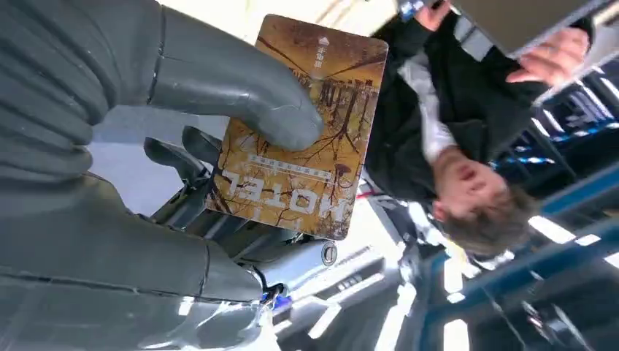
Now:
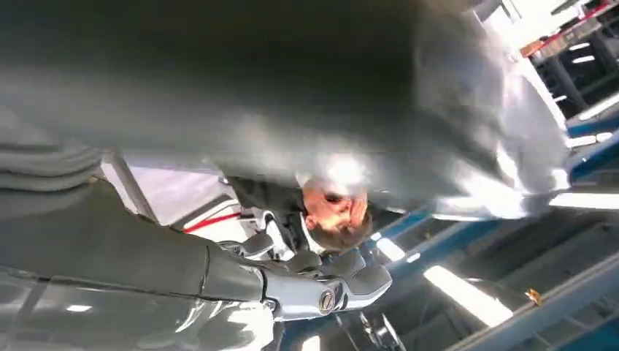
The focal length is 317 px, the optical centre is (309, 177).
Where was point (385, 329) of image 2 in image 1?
[560, 323]
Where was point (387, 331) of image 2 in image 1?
[565, 327]
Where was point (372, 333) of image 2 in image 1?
[543, 326]
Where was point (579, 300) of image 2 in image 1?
out of view
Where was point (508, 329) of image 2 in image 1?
out of view
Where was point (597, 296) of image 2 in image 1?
out of view
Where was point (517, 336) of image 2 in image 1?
out of view
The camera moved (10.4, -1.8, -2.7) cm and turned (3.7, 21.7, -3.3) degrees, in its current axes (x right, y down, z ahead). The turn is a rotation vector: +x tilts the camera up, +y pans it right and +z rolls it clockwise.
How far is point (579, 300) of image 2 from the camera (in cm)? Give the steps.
Same point in image 1: out of view, so can't triangulate
Depth by eye ~ 200.9 cm
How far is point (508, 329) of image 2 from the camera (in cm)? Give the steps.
Same point in image 1: out of view, so can't triangulate
Depth by eye ~ 202.9 cm
